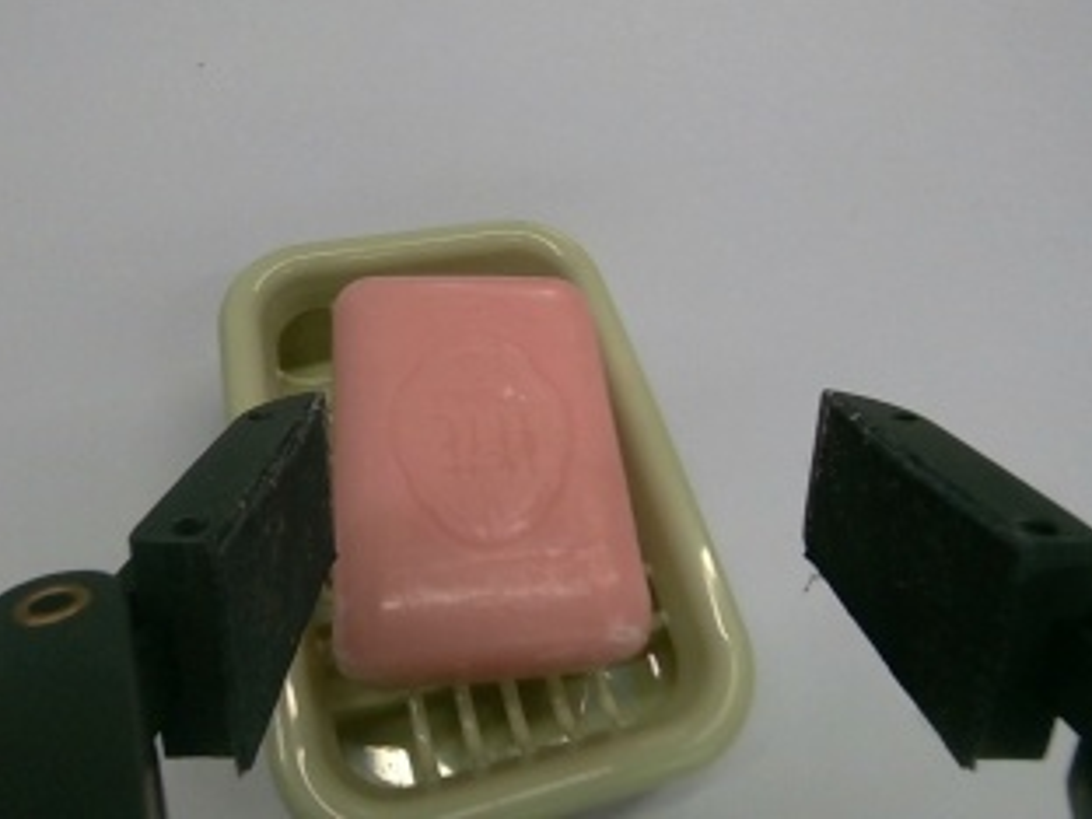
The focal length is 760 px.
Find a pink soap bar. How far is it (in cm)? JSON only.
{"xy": [484, 467], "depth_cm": 13.1}
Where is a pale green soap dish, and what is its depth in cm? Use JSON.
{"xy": [701, 558], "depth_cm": 14.3}
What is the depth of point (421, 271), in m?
0.175
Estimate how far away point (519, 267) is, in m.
0.180
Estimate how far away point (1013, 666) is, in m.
0.069
